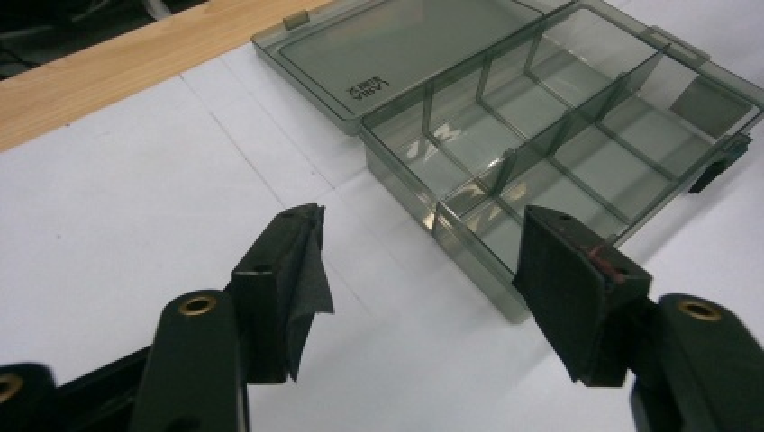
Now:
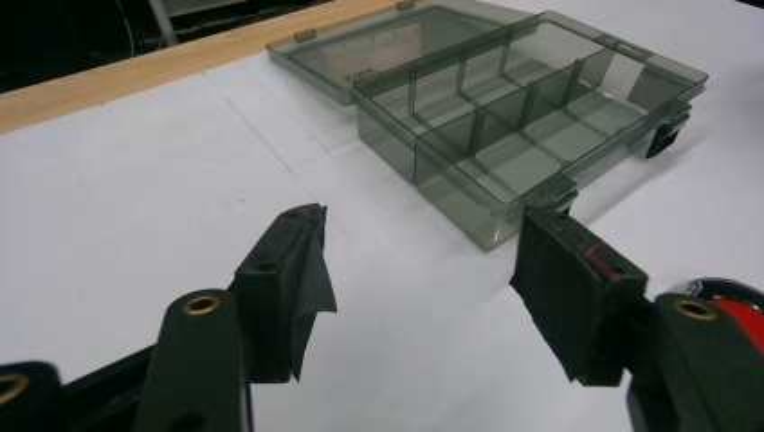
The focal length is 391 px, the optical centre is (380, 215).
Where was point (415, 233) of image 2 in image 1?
[435, 298]
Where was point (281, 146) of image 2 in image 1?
[280, 182]
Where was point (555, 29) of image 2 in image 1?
[594, 17]
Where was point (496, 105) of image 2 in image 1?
[528, 144]
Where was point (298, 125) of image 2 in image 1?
[296, 150]
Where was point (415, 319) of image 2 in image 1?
[439, 411]
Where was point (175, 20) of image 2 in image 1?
out of view
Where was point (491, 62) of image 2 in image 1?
[516, 56]
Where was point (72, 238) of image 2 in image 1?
[58, 315]
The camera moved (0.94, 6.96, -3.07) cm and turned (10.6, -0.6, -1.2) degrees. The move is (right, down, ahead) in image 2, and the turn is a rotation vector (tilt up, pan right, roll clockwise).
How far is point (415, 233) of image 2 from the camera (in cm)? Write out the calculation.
In image 1: (435, 298)
Lens distortion: small
Without the rotation = (435, 298) rotated by (-10.6, 0.6, 1.2) degrees = (440, 379)
Shift in y = 379 − 233 = 146 px
Pixels from centre = 379 − 215 = 164 px
Depth = (focal length × move down − pixels from centre × move ahead) ÷ shift = (391 × 6.96 − 164 × (-3.07)) ÷ 146 = (2721.36 − (-503.48)) ÷ 146 = 3224.84 ÷ 146 = 22.1 cm
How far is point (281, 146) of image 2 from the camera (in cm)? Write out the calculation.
In image 1: (280, 182)
Lens distortion: small
Without the rotation = (280, 182) rotated by (-10.6, 0.6, 1.2) degrees = (284, 252)
Shift in y = 252 − 146 = 106 px
Pixels from centre = 252 − 215 = 37 px
Depth = (focal length × move down − pixels from centre × move ahead) ÷ shift = (391 × 6.96 − 37 × (-3.07)) ÷ 106 = (2721.36 − (-113.59)) ÷ 106 = 2834.95 ÷ 106 = 26.7 cm
